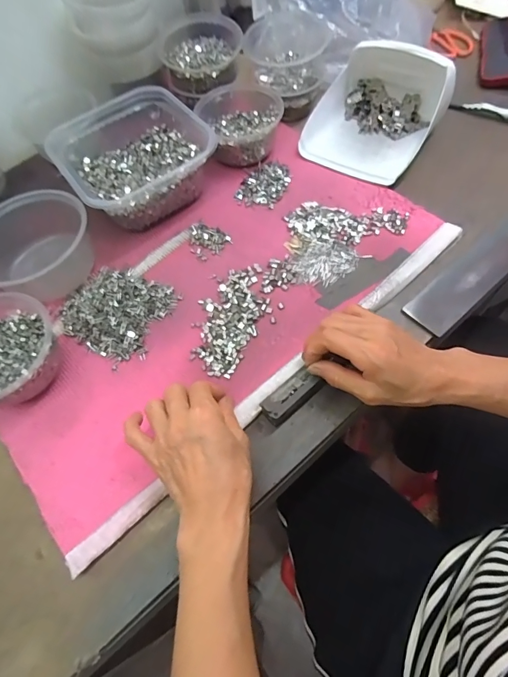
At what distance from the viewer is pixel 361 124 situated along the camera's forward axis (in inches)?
22.25

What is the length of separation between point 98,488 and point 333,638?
32.5 cm

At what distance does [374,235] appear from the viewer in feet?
1.548

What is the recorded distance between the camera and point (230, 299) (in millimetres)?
443

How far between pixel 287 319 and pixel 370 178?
233 mm

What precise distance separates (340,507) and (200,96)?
0.602m

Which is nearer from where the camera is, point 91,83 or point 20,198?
point 20,198

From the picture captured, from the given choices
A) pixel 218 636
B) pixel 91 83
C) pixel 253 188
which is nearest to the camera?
pixel 218 636

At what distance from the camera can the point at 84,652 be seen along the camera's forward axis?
31.9cm

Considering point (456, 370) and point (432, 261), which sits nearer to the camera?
point (456, 370)

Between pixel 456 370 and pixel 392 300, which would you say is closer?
pixel 456 370

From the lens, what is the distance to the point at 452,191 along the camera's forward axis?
0.499 m

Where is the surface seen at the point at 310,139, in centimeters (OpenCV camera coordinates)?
(7.8, -27.3, 54.5)

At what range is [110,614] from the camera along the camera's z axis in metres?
0.331

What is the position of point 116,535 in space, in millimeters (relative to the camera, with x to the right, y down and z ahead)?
(-120, 172, 346)

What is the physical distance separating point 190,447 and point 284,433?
11.3 centimetres

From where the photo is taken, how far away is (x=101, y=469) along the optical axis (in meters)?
0.372

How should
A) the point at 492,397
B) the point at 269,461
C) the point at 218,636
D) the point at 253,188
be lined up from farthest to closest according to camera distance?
the point at 253,188 > the point at 269,461 > the point at 492,397 > the point at 218,636

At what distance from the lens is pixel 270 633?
2.848 feet

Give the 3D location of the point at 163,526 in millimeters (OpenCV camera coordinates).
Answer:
(-80, 167, 355)

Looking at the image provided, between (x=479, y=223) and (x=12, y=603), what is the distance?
0.615 metres

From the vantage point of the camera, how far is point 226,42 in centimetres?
56.2

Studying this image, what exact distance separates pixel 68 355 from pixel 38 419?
72 mm
